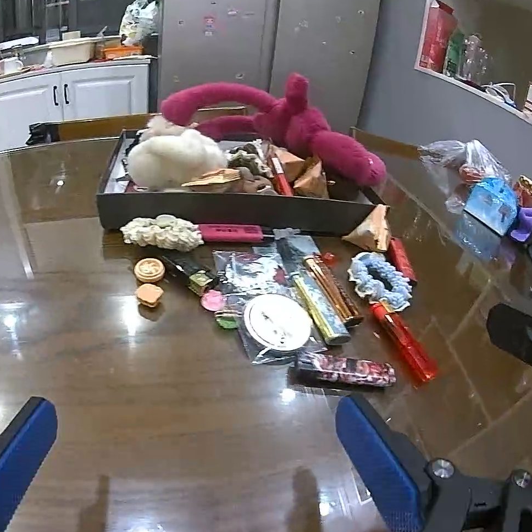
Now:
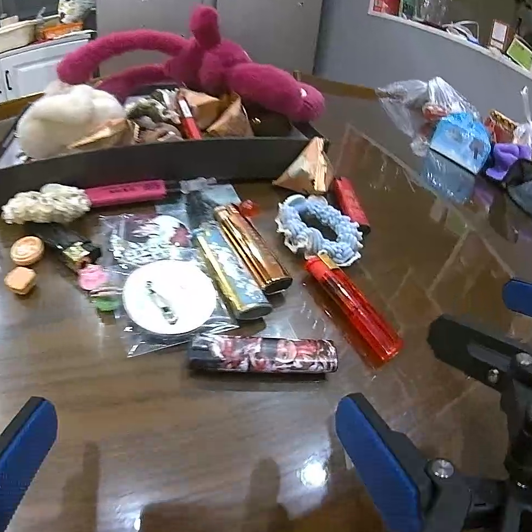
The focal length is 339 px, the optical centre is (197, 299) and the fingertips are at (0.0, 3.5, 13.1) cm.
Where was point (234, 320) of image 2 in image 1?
[324, 344]
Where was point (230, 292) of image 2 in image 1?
[323, 324]
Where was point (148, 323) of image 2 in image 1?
[268, 341]
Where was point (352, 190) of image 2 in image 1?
[403, 249]
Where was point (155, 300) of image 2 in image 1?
[270, 324]
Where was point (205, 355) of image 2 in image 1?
[310, 367]
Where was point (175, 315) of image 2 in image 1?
[286, 337]
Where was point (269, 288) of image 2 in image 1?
[347, 323]
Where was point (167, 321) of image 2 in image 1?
[280, 340]
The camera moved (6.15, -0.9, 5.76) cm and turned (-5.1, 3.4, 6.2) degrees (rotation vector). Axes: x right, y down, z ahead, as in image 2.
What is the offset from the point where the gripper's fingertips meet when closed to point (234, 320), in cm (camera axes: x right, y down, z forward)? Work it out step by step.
Match in image 1: (324, 344)
Lens distortion: too large to triangulate
Depth by eye ≈ 18.7 cm
Right of the camera = (x - centre x) × depth / focal length = (234 - 197) × 18.7 / 339 = 2.0 cm
Down from the camera = (y - centre y) × depth / focal length = (320 - 299) × 18.7 / 339 = 1.2 cm
From the fingertips = (right, down, depth) - fingertips = (2.0, 1.2, 18.7) - (0.0, 3.5, 13.1) = (2.0, -2.3, 5.6) cm
Between the fingers? no
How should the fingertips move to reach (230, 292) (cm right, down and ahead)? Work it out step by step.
Match in image 1: (323, 324)
Lens distortion: too large to triangulate
Depth by eye ≈ 18.9 cm
Right of the camera = (x - centre x) × depth / focal length = (230 - 197) × 18.9 / 339 = 1.8 cm
Down from the camera = (y - centre y) × depth / focal length = (292 - 299) × 18.9 / 339 = -0.4 cm
From the fingertips = (right, down, depth) - fingertips = (1.8, -0.4, 18.9) - (0.0, 3.5, 13.1) = (1.8, -3.9, 5.8) cm
Between the fingers? no
